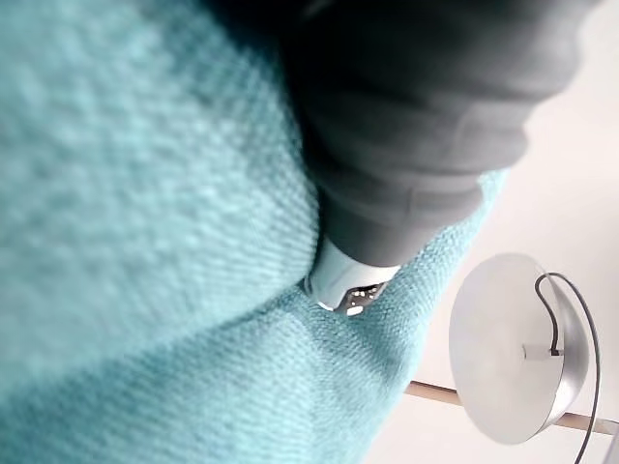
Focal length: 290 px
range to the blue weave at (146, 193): 6.9 cm
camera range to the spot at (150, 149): 6.6 cm
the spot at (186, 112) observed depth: 6.8 cm
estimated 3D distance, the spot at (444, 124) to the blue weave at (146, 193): 6.8 cm
